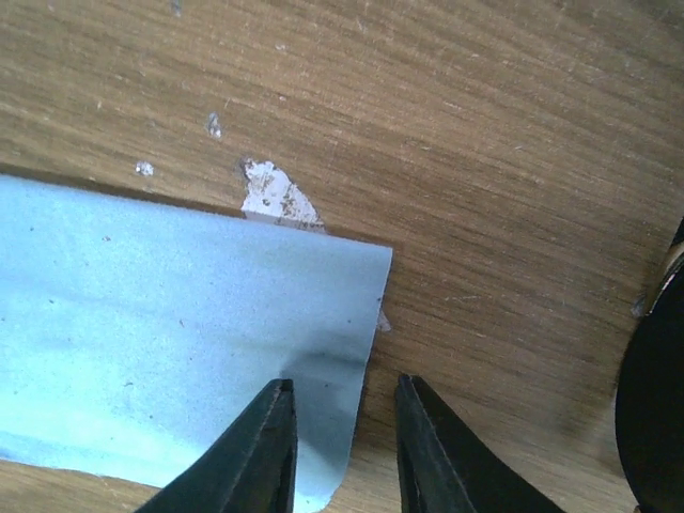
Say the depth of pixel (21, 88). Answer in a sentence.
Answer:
The z-distance from the camera to pixel (21, 88) is 8.7 centimetres.
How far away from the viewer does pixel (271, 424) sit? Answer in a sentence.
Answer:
From the lens, pixel (271, 424) is about 7.1 centimetres away.
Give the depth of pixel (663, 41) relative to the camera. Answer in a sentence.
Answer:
The depth of pixel (663, 41) is 7.6 centimetres.
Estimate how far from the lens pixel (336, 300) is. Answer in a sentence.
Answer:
Pixel (336, 300) is at a depth of 9.2 centimetres.
